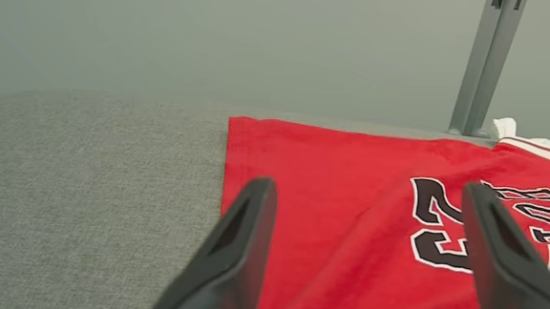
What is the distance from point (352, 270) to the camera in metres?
0.248

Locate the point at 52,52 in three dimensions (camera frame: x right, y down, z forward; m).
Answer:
(-0.341, -0.157, 0.784)

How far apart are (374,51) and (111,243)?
22.29 inches

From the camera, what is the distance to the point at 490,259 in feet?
0.250

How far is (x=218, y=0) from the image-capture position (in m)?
0.724

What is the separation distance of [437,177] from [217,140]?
7.18 inches

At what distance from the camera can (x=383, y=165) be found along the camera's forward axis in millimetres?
372

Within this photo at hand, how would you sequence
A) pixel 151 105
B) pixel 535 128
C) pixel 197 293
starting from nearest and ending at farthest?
pixel 197 293 → pixel 151 105 → pixel 535 128

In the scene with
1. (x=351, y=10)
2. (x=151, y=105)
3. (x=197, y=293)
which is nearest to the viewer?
(x=197, y=293)

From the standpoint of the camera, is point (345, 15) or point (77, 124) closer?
point (77, 124)

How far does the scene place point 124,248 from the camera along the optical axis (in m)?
0.279

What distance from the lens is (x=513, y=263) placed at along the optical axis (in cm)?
7.2

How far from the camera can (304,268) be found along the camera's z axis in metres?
0.269

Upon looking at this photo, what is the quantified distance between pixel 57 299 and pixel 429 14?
2.114 feet

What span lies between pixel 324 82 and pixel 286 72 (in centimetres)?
6.2

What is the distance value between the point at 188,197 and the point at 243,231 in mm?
241

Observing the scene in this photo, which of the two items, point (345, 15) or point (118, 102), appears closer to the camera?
point (118, 102)

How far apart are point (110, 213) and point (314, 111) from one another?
527 millimetres

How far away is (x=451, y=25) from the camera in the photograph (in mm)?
707

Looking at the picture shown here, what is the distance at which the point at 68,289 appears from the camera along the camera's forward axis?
0.826ft

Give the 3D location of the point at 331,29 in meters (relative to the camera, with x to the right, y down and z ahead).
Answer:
(0.089, -0.196, 0.728)

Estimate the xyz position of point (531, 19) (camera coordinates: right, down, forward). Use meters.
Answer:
(0.412, -0.221, 0.700)

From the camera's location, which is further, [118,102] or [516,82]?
[516,82]
